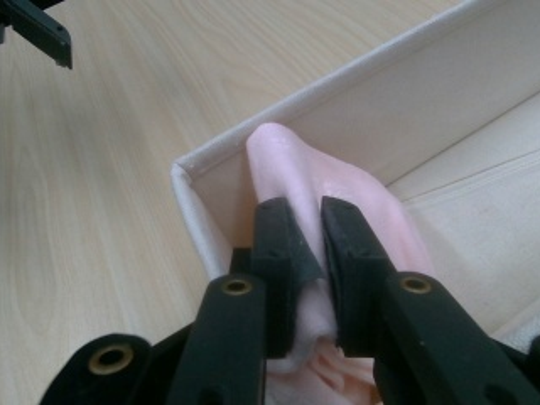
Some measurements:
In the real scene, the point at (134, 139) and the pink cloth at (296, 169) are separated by 0.22 metres, point to point.
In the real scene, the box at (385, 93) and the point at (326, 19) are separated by 0.21 metres, point to point.
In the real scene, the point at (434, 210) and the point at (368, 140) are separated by 0.06 metres, point to point.
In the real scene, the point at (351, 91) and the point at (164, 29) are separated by 0.29 metres, point to point.
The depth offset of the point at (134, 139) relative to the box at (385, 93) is 0.13 metres.
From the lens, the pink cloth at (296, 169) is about 0.10 metres away.
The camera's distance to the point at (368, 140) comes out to 0.18 metres.
